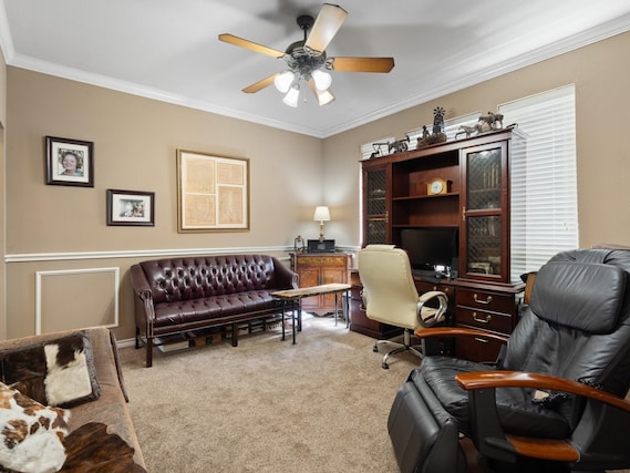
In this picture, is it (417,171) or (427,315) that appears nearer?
(427,315)

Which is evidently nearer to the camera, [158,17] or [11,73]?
[158,17]

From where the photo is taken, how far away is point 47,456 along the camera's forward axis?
1.13 m

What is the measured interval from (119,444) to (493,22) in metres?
3.65

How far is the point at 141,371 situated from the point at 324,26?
3.23 meters

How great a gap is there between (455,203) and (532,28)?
1673 millimetres

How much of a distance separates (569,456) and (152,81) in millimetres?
4509

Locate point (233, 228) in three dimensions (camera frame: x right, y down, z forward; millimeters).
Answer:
(-1148, -110, 4694)

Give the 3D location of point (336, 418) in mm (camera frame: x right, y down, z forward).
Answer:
(142, 1235, 2294)

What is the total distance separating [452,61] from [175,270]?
147 inches

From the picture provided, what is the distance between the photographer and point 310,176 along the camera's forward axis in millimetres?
5554

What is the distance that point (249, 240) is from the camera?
4.87 m

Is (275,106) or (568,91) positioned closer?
(568,91)

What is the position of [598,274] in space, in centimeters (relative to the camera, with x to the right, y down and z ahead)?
(133, 18, 160)

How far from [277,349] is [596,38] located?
13.2 ft

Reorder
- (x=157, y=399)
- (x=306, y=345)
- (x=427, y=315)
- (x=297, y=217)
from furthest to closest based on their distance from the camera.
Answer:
(x=297, y=217)
(x=306, y=345)
(x=427, y=315)
(x=157, y=399)

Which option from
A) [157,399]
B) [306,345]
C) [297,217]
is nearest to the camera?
[157,399]

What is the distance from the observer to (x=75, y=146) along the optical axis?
3.49 m

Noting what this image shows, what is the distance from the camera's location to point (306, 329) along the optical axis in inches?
173

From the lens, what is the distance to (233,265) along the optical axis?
4379mm

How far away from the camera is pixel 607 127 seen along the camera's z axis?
9.07ft

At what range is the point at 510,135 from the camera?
9.69ft

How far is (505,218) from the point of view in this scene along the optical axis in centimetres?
298
